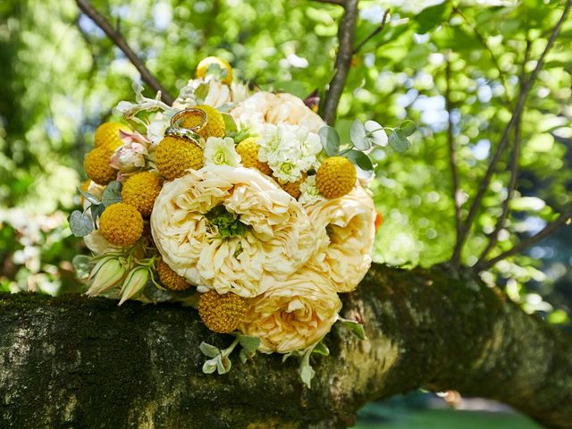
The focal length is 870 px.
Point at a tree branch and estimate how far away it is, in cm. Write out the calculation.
Location: (513, 171)
Endpoints: (477, 267), (529, 40)
Size in pixels = sqrt((529 - 477)^2 + (267 - 40)^2) = 233 px
Real size ≈ 20.1 cm
Depth = focal length * real size / size in pixels = 870 * 20.1 / 233 = 75.1 cm
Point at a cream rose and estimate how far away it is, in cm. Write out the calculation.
Location: (230, 253)
Endpoints: (153, 214), (314, 248)
Size in pixels = sqrt((314 - 153)^2 + (248 - 214)^2) = 165 px
Real size ≈ 9.5 cm
Depth = focal length * real size / size in pixels = 870 * 9.5 / 165 = 50.1 cm
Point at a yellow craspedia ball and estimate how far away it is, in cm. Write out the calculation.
Location: (177, 156)
Endpoints: (155, 160), (202, 154)
Size in pixels = sqrt((202 - 155)^2 + (160 - 154)^2) = 47 px
Real size ≈ 2.8 cm
Depth = focal length * real size / size in pixels = 870 * 2.8 / 47 = 51.8 cm
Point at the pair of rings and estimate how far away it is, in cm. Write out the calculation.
Location: (186, 130)
Endpoints: (164, 133), (206, 118)
Size in pixels = sqrt((206 - 164)^2 + (133 - 118)^2) = 45 px
Real size ≈ 2.6 cm
Depth = focal length * real size / size in pixels = 870 * 2.6 / 45 = 50.3 cm
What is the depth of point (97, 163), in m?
0.543
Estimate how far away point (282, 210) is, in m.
0.497
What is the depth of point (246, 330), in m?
0.525
